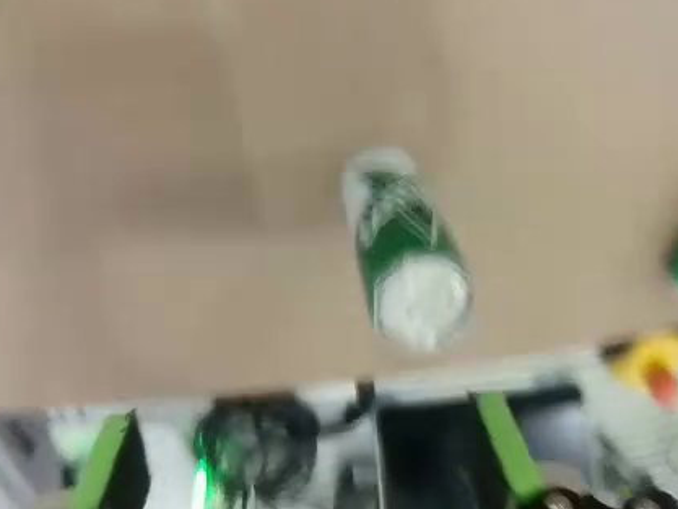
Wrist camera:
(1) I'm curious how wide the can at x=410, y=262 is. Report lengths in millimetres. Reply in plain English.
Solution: In reality, the can at x=410, y=262 is 47 millimetres wide.
